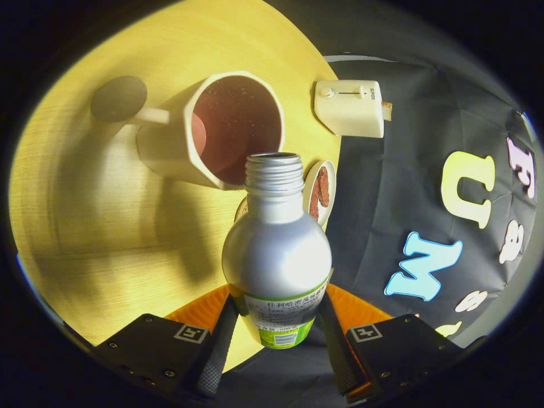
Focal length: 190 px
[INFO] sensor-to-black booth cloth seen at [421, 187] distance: 542 mm.
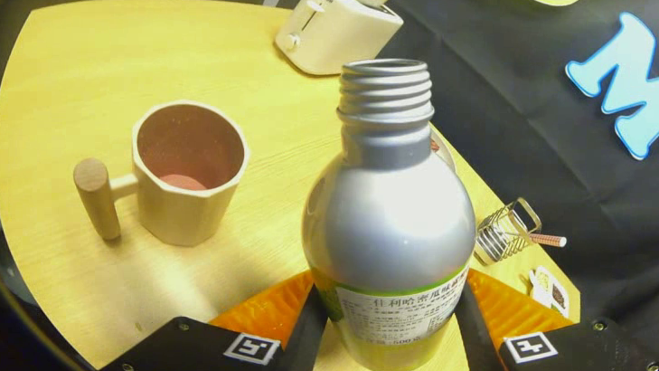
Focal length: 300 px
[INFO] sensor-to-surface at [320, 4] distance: 401 mm.
